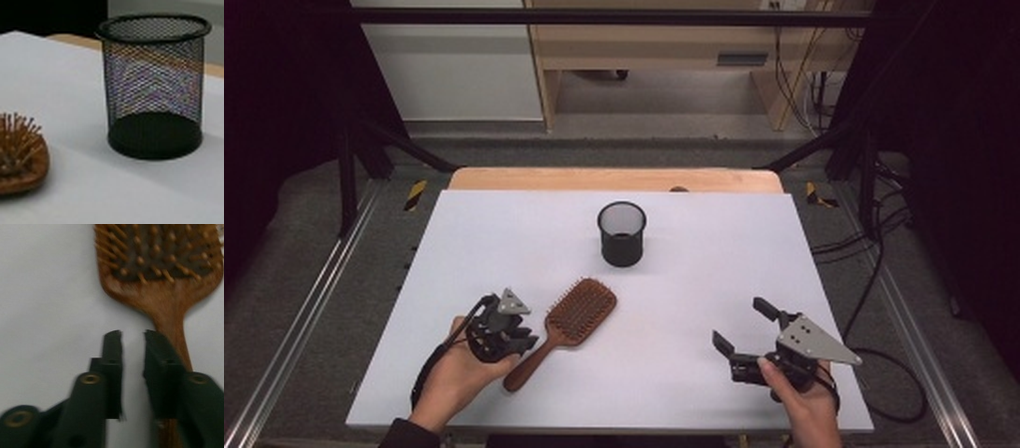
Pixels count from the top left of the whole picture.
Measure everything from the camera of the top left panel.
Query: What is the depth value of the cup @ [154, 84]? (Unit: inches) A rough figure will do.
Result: 13 inches
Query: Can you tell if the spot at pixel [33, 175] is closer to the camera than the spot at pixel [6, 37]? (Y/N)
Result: Y
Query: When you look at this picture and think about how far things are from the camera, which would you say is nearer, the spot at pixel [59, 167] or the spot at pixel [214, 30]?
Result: the spot at pixel [59, 167]
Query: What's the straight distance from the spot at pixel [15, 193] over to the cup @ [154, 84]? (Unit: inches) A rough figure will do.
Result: 5 inches
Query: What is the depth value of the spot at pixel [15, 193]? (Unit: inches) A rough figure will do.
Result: 12 inches
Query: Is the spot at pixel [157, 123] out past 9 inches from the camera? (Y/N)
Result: Y
